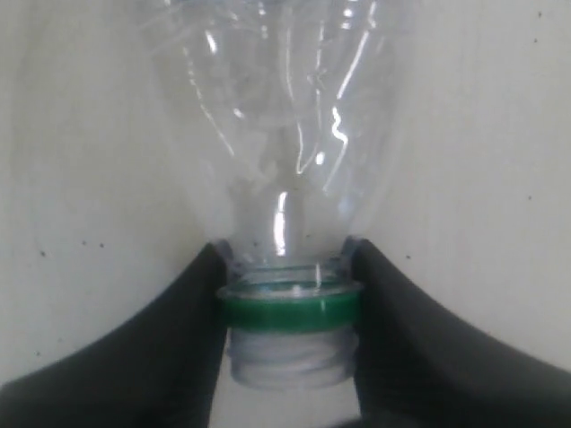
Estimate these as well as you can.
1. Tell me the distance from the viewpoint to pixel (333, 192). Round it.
5 inches
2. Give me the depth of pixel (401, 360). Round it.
3 inches
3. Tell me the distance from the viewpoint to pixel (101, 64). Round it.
5 inches
